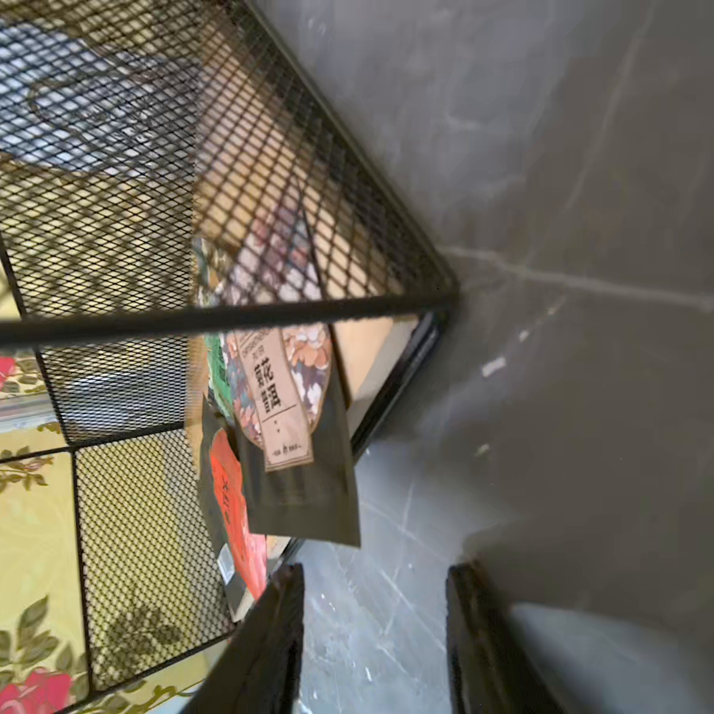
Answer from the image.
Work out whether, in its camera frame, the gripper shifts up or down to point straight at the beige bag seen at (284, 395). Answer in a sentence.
Pointing the TCP at the beige bag seen at (284, 395) means moving it in the image up.
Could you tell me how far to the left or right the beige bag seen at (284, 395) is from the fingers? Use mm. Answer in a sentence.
The lateral offset of the beige bag seen at (284, 395) from the gripper fingertips is 25 millimeters to the left.
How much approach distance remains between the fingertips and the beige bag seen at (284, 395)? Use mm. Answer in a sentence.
For the fingertips to be even with the beige bag seen at (284, 395), the arm must advance 39 millimeters.
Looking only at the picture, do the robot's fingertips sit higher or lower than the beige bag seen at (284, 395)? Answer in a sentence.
In the picture, the robot's fingertips appear lower than the beige bag seen at (284, 395).
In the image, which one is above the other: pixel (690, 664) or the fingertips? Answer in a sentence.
In the image, the fingertips are above pixel (690, 664).
